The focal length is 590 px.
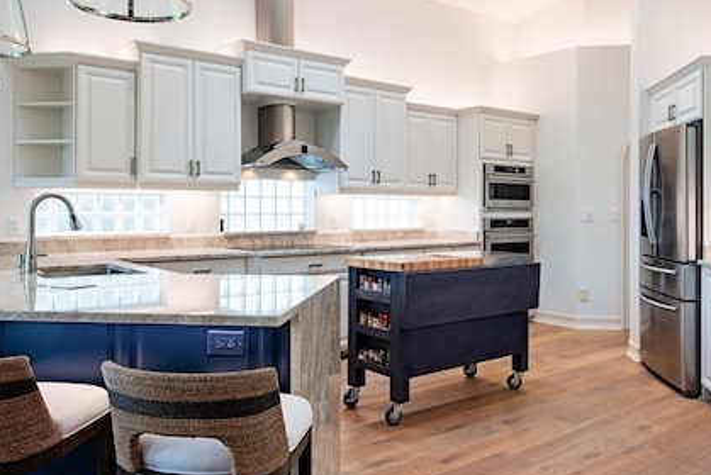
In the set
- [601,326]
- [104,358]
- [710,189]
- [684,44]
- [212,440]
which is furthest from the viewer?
[601,326]

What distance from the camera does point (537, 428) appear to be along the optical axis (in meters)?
3.36

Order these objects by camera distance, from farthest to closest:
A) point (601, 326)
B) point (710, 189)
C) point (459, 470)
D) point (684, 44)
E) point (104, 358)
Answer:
point (601, 326) → point (684, 44) → point (710, 189) → point (459, 470) → point (104, 358)

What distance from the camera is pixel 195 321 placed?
1.75m

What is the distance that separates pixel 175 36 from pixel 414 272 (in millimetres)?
2865

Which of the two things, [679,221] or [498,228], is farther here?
[498,228]

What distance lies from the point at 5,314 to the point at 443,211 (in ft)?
16.9

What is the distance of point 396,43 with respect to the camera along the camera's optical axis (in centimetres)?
616

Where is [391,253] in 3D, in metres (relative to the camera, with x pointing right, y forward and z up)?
(0.33, 5.44, -0.14)

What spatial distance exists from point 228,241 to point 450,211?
2568mm

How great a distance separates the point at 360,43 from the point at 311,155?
5.47ft

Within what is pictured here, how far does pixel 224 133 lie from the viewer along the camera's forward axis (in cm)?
463

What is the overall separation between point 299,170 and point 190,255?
1418 mm

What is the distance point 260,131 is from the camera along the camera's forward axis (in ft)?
16.6

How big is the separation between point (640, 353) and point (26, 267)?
4316 mm

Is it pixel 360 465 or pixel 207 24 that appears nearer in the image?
pixel 360 465

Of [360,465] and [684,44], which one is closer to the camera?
[360,465]

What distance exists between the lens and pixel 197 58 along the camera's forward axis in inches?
175

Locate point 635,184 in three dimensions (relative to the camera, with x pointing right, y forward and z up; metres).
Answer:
(2.34, 4.81, 0.45)

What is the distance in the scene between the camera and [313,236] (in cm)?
551

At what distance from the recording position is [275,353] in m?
1.96

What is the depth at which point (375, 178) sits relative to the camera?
5.56m

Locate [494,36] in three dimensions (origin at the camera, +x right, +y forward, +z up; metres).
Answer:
(1.71, 7.04, 2.47)
